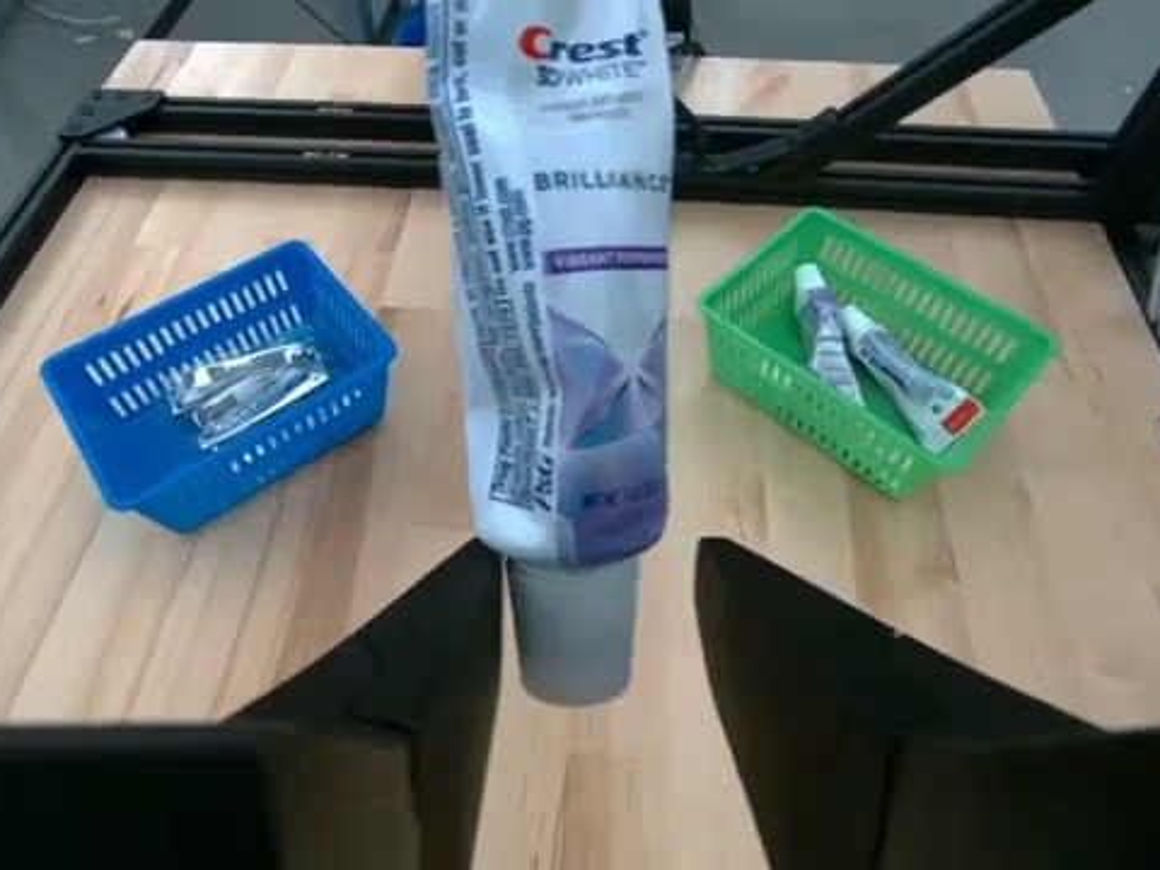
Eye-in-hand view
- If this scene were split into depth-ordered layers for compositing, would the layer for the small white tube at pixel <820, 293> sit below the layer for the toothpaste tube at pixel <552, 76>?
- Yes.
- Which way should the camera turn, right or left, for the green basket at pixel <958, 329> to still be visible after whatever is at the centre of the current view has left the frame?
- Right.
- Would the small white tube at pixel <820, 293> take up less of the picture if it were relocated to the toothpaste tube at pixel <552, 76>'s position?
- No.
- Counting the white cap at pixel <571, 602> and the small white tube at pixel <820, 293>, how many lie further left in the image than the small white tube at pixel <820, 293>: one or none?
- One.
- Which of the small white tube at pixel <820, 293> or the toothpaste tube at pixel <552, 76> does not have the other one to its left, from the camera's view?
- The toothpaste tube.
